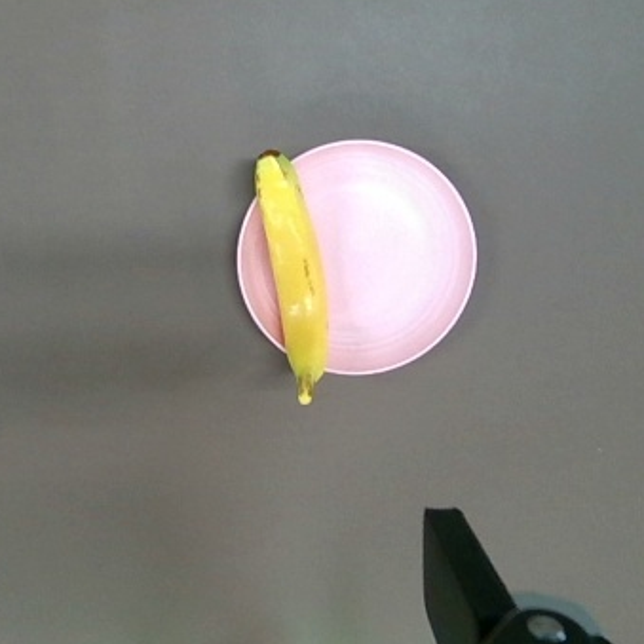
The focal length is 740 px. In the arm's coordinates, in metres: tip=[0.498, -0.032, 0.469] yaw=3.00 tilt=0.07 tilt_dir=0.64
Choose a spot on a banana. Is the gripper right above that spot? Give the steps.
Banana: at (295, 257)
Spot straight below the gripper: (262, 239)
Gap right in the image ≈ 0.026 m
Gap up in the image ≈ -0.008 m
Image right, in the arm's axes = (cos(yaw), sin(yaw)) = (cos(3.00), sin(3.00)) = (-0.990, 0.141)
Image up, in the arm's axes = (-sin(yaw), cos(yaw)) = (-0.141, -0.990)
Move = gap right * image right + gap up * image up = 0.026 * (-0.990, 0.141) + (-0.008) * (-0.141, -0.990) = (-0.025, 0.012) m
New position = tip + move = (0.498, -0.032) + (-0.025, 0.012) = (0.473, -0.020) m
Distance to move = sqrt((-0.025)^2 + 0.012^2) = 0.028 m
Lined up (within 0.02 m)? 0.028 >= 0.02, so no
